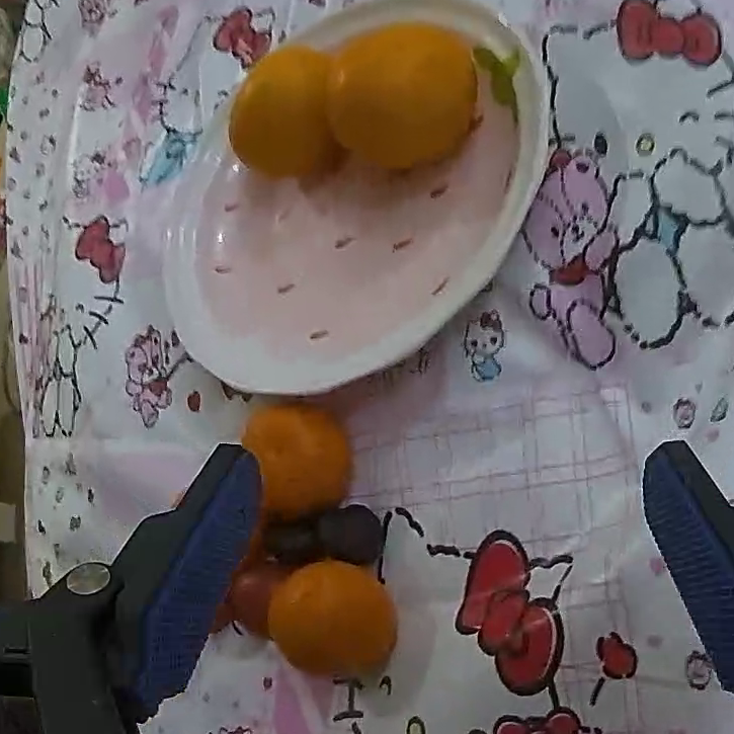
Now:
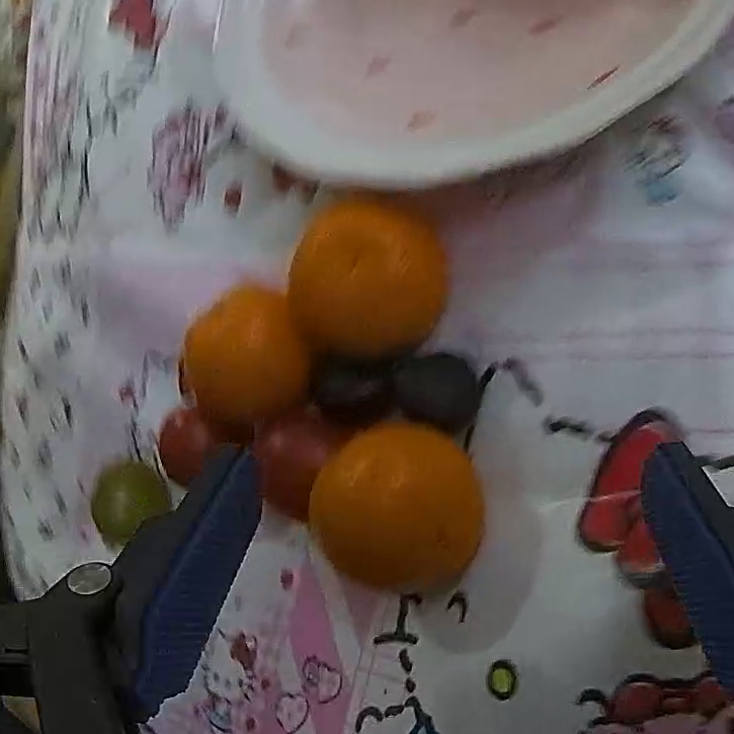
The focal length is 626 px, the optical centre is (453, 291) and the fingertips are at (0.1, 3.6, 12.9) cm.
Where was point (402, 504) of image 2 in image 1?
[334, 609]
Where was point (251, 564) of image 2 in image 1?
[240, 672]
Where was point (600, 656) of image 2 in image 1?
[479, 706]
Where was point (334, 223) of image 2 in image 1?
[267, 420]
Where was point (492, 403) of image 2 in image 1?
[392, 539]
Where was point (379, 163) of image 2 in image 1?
[293, 374]
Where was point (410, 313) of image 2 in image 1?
[327, 480]
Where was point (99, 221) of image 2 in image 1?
[92, 426]
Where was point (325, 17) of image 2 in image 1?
[242, 250]
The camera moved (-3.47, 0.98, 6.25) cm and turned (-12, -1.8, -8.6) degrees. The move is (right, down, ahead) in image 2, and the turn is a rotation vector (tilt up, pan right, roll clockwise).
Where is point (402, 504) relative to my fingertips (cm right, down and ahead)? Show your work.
In image 1: (334, 609)
Lens distortion: too large to triangulate
Depth by eye ≈ 13.3 cm
Right of the camera ≈ -1.1 cm
Down from the camera ≈ 4.7 cm
From the fingertips = (right, down, depth) - fingertips = (-1.1, 4.7, 13.3) - (0.1, 3.6, 12.9) = (-1.2, 1.1, 0.4) cm
Would the fingertips close on that exact spot? maybe
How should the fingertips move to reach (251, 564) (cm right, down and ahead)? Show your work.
In image 1: (240, 672)
Lens distortion: too large to triangulate
Depth by eye ≈ 17.7 cm
Right of the camera ≈ -6.4 cm
Down from the camera ≈ 8.6 cm
From the fingertips = (right, down, depth) - fingertips = (-6.4, 8.6, 17.7) - (0.1, 3.6, 12.9) = (-6.5, 5.0, 4.8) cm
Would the fingertips close on that exact spot? no
